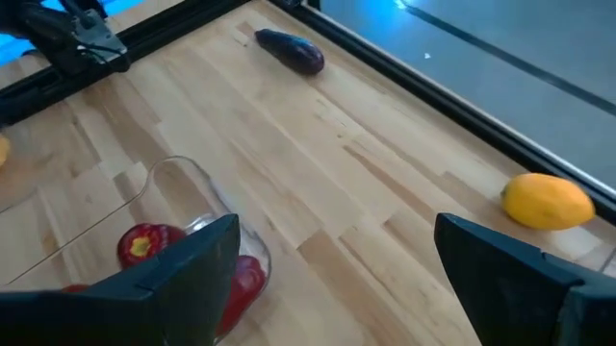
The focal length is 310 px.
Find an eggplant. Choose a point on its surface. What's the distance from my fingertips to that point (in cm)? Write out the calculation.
Where the fingertips would meet: at (344, 228), depth ≈ 10.9 cm
Eggplant: at (291, 50), depth ≈ 49.6 cm
Ahead = object depth - fingertip depth = 49.6 - 10.9 = 38.7 cm
Right of the fingertips ≈ -4.7 cm
Down from the fingertips ≈ -21.7 cm
Total distance = sqrt(ahead^2 + right^2 + down^2) = sqrt(38.7^2 + (-4.7)^2 + (-21.7)^2) = 44.6 cm
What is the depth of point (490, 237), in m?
0.084
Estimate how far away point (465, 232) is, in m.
0.089
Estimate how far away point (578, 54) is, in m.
1.730
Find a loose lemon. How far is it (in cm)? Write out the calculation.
Position in the image: (547, 200)
Opposite edges: (548, 175), (548, 230)
Size in pixels = 230 - 175 = 55 px
Actual size ≈ 5.6 cm
Distance = focal length * actual size / size in pixels = 310 * 5.6 / 55 = 31.6 cm
